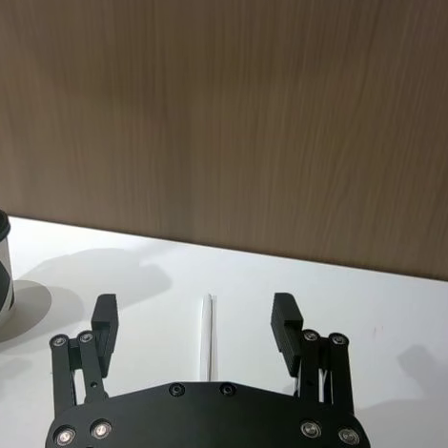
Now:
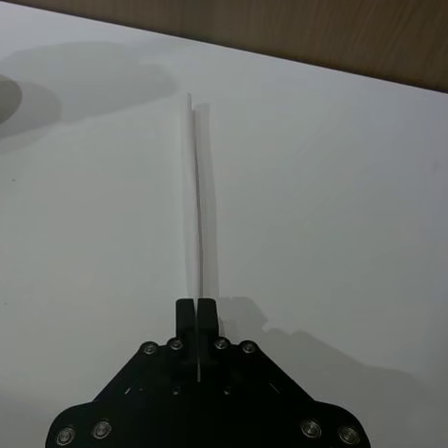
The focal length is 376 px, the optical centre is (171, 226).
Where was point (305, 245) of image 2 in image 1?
hidden
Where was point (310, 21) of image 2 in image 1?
[264, 226]
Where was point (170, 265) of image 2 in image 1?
hidden
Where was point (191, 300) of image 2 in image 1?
out of view
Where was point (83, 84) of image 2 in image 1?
[99, 285]
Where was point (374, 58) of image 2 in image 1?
[315, 248]
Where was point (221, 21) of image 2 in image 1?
[199, 228]
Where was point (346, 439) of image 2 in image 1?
on the gripper
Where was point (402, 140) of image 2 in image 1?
[348, 311]
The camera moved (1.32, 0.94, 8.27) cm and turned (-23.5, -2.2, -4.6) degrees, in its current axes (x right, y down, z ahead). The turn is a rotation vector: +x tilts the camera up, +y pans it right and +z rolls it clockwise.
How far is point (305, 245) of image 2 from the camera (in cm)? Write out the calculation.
Same point in image 1: hidden, so can't triangulate
Depth ≈ 21.0 cm
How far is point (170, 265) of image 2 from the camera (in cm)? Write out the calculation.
Same point in image 1: hidden, so can't triangulate
Depth ≈ 20.1 cm
